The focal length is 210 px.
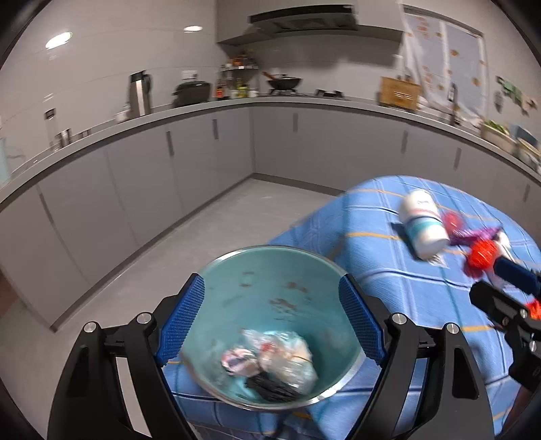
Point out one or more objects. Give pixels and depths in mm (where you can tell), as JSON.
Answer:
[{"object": "blue checked tablecloth", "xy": [389, 288], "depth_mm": 207}, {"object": "teal bowl", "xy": [271, 291], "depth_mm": 344}, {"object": "clear plastic wrapper", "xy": [287, 355]}, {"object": "grey floor", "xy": [169, 254], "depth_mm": 1151}]

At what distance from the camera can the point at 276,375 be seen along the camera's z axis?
0.248m

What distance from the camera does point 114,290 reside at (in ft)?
2.888

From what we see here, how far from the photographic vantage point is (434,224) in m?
0.225

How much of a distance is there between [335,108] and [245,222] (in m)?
1.043

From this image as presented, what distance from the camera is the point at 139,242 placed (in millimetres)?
1049

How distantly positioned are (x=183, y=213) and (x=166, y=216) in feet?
0.494

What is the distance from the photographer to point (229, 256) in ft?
0.943

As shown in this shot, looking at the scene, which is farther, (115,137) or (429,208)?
(115,137)

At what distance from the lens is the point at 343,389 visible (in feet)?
0.552

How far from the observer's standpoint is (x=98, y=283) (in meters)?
0.830

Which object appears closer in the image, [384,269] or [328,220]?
[384,269]

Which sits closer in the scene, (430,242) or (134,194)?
(430,242)

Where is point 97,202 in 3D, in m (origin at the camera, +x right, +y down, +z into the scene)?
(-0.839, -0.093, 0.746)

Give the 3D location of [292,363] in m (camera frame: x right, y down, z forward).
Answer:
(0.036, 0.228, 0.281)

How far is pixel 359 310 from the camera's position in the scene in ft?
0.276

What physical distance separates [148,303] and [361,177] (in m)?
1.611

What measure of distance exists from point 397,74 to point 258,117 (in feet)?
4.511
